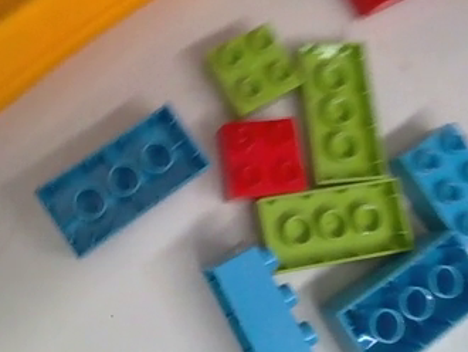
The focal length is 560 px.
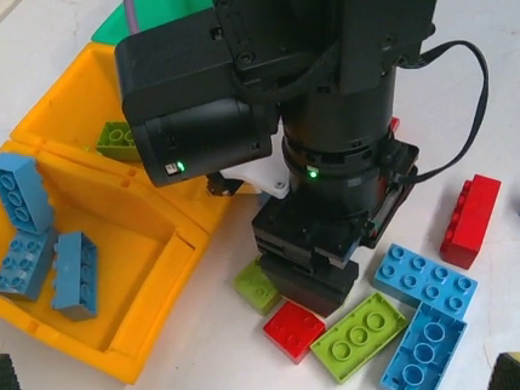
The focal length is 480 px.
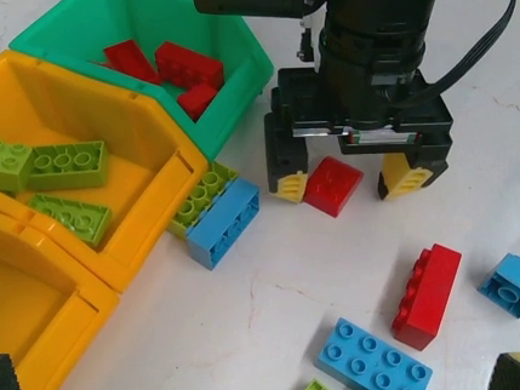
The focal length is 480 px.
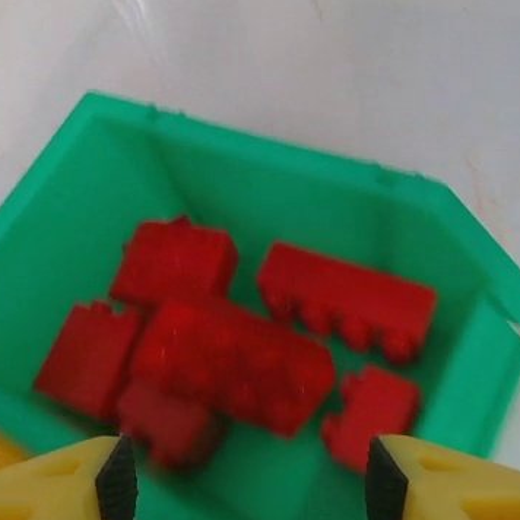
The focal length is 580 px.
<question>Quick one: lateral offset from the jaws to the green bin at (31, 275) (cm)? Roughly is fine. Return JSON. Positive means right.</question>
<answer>{"right_cm": -8}</answer>
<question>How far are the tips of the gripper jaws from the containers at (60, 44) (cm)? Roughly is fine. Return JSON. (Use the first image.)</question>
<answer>{"result_cm": 15}</answer>
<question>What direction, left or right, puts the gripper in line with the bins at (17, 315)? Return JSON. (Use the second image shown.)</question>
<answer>{"result": "left"}</answer>
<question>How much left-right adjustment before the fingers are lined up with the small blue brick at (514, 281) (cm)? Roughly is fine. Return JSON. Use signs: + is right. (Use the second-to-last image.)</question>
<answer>{"right_cm": 17}</answer>
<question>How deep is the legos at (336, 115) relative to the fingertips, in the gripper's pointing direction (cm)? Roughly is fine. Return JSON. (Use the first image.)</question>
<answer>{"result_cm": 16}</answer>
